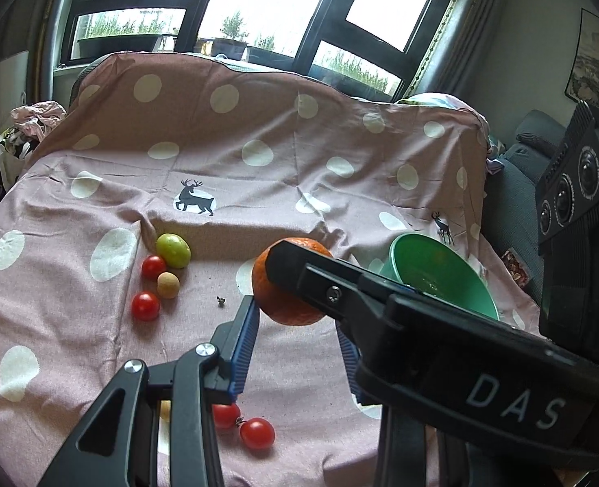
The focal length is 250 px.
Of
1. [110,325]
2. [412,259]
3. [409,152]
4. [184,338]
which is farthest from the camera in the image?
[409,152]

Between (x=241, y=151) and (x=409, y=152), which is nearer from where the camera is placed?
(x=241, y=151)

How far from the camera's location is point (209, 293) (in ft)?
0.844

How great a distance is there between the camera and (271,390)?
19.9 cm

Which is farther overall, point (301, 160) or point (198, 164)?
point (301, 160)

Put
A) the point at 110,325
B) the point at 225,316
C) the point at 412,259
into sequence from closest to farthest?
the point at 110,325
the point at 225,316
the point at 412,259

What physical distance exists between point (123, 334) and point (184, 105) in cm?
47.9

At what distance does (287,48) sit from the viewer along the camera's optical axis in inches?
37.88

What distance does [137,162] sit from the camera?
14.78 inches

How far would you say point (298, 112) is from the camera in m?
0.535

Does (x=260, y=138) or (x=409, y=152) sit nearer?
(x=260, y=138)

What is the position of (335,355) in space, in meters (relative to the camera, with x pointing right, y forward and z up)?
(0.038, 0.244, -0.118)

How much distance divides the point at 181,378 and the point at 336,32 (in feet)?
4.493

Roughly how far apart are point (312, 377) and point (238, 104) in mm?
539

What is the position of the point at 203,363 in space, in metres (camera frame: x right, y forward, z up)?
(-0.032, 0.072, -0.040)

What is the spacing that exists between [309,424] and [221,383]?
0.167m

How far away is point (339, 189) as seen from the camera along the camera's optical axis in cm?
52.1

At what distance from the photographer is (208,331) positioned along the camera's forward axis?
22.4cm

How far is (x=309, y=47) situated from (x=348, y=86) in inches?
14.25

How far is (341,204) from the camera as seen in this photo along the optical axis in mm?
480

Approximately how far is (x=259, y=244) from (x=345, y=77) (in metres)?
1.291

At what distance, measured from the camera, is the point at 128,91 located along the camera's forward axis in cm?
38.0

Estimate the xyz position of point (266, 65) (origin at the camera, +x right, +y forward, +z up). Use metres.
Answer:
(-0.163, 1.005, 0.882)
